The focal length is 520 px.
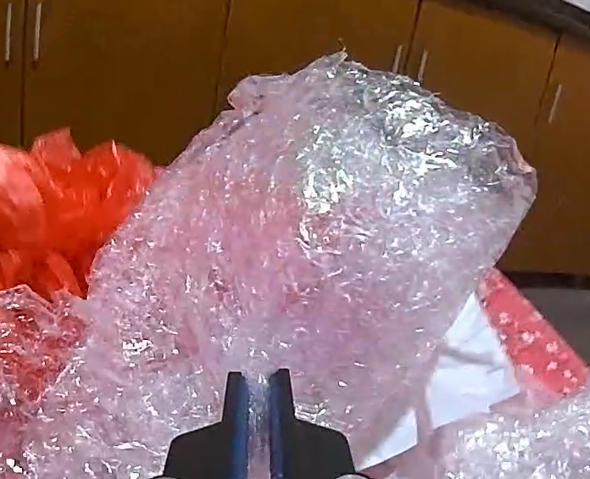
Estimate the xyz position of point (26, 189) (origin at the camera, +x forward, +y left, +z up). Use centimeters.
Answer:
(16.1, 9.1, 1.8)

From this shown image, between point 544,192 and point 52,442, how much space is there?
1368mm

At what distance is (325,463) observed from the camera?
3.31 inches

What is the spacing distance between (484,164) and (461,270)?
0.098 feet

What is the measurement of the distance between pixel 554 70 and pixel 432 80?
336 mm

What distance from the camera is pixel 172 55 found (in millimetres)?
924

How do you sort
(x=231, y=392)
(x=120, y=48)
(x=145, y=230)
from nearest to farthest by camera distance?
(x=231, y=392)
(x=145, y=230)
(x=120, y=48)

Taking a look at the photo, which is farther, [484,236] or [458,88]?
[458,88]

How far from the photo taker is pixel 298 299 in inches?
5.07

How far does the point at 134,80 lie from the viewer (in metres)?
0.93

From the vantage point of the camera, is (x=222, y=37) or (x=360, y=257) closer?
(x=360, y=257)

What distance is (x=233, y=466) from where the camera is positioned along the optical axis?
0.275 feet

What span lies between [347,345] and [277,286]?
0.02 m

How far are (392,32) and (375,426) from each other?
1.00m

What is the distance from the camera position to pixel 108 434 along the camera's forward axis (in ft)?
0.40

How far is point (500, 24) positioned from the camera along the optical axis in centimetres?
101.6

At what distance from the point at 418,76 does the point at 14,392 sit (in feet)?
3.44

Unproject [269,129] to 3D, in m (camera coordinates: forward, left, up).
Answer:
(0.158, 0.008, 0.034)

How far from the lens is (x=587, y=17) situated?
1.61 m

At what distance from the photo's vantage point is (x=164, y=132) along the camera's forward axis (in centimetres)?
99.7

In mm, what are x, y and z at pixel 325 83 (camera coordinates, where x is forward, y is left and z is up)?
(163, -10, 50)

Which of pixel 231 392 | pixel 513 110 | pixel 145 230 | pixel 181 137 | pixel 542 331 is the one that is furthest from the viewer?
pixel 513 110

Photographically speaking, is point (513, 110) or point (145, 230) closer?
point (145, 230)
